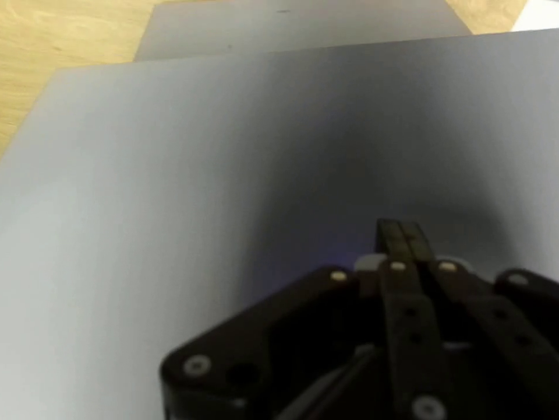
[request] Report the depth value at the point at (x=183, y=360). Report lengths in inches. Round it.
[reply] I'd estimate 4in.
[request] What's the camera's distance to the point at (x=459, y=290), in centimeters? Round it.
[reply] 11cm.
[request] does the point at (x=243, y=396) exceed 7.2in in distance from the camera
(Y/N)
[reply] N
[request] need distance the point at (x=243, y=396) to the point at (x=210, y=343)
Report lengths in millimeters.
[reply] It comes to 16mm.
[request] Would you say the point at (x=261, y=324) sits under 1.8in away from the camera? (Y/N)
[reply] N
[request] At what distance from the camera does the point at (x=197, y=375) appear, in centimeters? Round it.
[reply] Estimated at 9cm.
